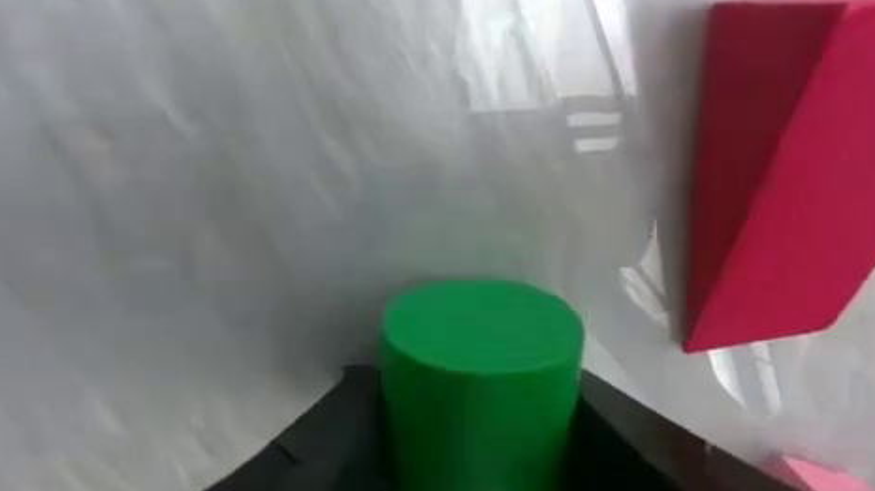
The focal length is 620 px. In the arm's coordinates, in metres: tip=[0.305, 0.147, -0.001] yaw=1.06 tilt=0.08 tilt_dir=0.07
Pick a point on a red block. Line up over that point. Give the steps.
Red block: pixel (811, 158)
Going straight down, the gripper lands at: (472, 391)
Error right in the picture ~ 0.041 m
Error up in the picture ~ 0.044 m
Picture right, in the arm's axes = (cos(yaw), sin(yaw)) = (cos(1.06), sin(1.06)) = (0.489, 0.872)
Picture up, in the arm's axes = (-sin(yaw), cos(yaw)) = (-0.872, 0.489)
Move = error right * picture right + error up * picture up = 0.041 * (0.489, 0.872) + 0.044 * (-0.872, 0.489) = (-0.018, 0.057) m
Target = tip + move = (0.305, 0.147) + (-0.018, 0.057) = (0.287, 0.204) m
Length of the move = sqrt((-0.018)**2 + 0.057**2) = 0.060 m
Lined up to begin with (within 0.02 m)? 0.060 >= 0.02, so no
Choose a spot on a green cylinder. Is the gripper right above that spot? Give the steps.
Green cylinder: pixel (482, 441)
Going straight down, the gripper lands at: (472, 391)
Error right in the picture ~ -0.003 m
Error up in the picture ~ 0.009 m (as if seen from straight overhead; perspective puts the point's pixel below the landing spot)
Picture right, in the arm's axes = (cos(yaw), sin(yaw)) = (cos(1.06), sin(1.06)) = (0.489, 0.872)
Picture up, in the arm's axes = (-sin(yaw), cos(yaw)) = (-0.872, 0.489)
Move = error right * picture right + error up * picture up = -0.003 * (0.489, 0.872) + 0.009 * (-0.872, 0.489) = (-0.009, 0.002) m
Target = tip + move = (0.305, 0.147) + (-0.009, 0.002) = (0.296, 0.149) m
Length of the move = sqrt((-0.009)**2 + 0.002**2) = 0.009 m
Lined up (within 0.02 m)? 0.009 < 0.02, so yes
